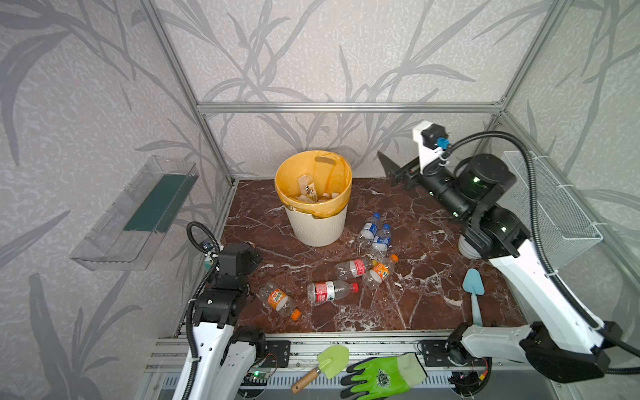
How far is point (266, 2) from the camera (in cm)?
72.8
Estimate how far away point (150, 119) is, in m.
0.75
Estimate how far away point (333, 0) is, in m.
0.73
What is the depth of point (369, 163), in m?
1.21
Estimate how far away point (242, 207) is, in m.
1.12
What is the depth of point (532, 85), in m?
0.84
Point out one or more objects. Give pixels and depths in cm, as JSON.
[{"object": "green work glove", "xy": [385, 378], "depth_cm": 69.6}, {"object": "blue cap water bottle", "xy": [369, 230], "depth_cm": 97.4}, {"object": "green garden trowel", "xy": [332, 359], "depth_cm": 73.2}]
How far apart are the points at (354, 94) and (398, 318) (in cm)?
82.7
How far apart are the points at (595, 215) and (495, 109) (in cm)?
51.9
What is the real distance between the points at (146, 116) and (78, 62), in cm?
20.7
